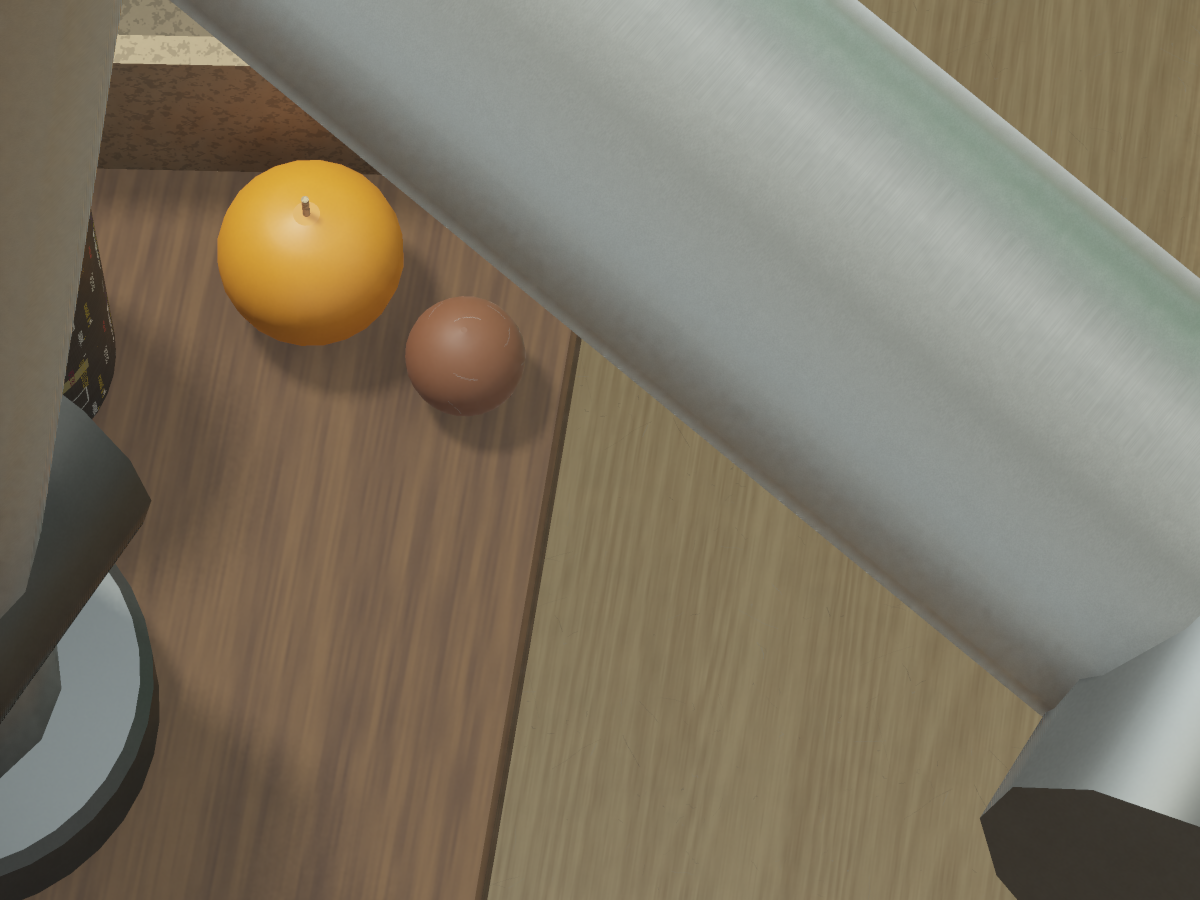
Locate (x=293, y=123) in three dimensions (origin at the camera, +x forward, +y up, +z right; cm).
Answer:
(173.5, 10.9, -10.2)

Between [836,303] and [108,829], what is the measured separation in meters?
0.763

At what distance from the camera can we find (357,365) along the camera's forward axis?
1737mm

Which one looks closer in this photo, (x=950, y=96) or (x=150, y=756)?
(x=950, y=96)

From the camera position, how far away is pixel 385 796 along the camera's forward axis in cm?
167.4

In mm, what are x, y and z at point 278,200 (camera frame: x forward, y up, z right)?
(1700, 82, -105)

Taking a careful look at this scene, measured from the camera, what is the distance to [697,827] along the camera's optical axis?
231.3cm

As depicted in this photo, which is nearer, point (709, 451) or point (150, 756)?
point (150, 756)

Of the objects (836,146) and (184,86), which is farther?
(184,86)

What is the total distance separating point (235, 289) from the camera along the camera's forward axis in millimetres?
1708

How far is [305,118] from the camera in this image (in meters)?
1.731

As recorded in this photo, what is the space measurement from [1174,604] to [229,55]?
0.817 meters

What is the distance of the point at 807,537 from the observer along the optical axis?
2.372 m

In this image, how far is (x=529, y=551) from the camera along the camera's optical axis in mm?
1709

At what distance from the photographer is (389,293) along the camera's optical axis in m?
1.716

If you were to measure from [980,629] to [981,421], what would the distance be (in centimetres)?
4.3

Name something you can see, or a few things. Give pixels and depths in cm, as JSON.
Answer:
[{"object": "ball", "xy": [465, 356], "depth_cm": 169.7}]

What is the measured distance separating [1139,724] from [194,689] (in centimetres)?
80.1
